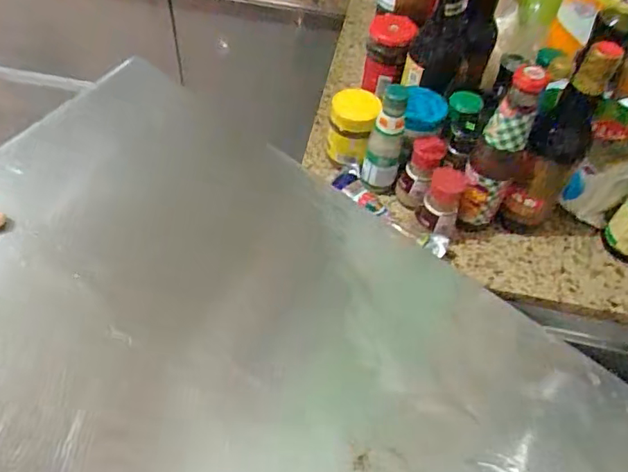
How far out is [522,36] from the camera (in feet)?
2.47

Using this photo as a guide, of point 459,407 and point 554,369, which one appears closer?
point 459,407

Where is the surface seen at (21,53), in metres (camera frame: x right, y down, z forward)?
(-0.808, -0.502, 1.457)

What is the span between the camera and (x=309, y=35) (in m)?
1.23

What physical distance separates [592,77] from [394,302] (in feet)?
0.95

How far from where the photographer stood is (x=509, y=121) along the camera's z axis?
54.2 centimetres

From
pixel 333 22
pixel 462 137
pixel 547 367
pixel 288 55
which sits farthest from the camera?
pixel 288 55

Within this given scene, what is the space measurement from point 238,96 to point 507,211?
99.6cm

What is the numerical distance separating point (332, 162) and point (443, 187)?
159mm

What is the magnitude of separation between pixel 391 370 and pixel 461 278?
0.504ft

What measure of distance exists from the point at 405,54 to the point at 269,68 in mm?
722

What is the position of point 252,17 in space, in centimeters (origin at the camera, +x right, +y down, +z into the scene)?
(-13.9, -49.5, 120.0)

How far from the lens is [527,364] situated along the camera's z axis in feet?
1.91

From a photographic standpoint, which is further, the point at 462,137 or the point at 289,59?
the point at 289,59

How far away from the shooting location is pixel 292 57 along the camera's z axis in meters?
1.32

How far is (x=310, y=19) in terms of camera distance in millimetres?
1181

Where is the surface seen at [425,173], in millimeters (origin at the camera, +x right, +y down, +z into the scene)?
(134, -75, 631)

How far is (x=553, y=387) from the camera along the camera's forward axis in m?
0.58

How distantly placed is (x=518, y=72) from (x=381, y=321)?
27.7 cm

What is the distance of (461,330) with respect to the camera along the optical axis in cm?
55.9

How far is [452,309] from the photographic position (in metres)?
0.56

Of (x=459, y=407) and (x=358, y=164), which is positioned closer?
(x=459, y=407)

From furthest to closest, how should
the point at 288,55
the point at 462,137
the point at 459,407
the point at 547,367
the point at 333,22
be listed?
the point at 288,55, the point at 333,22, the point at 462,137, the point at 547,367, the point at 459,407
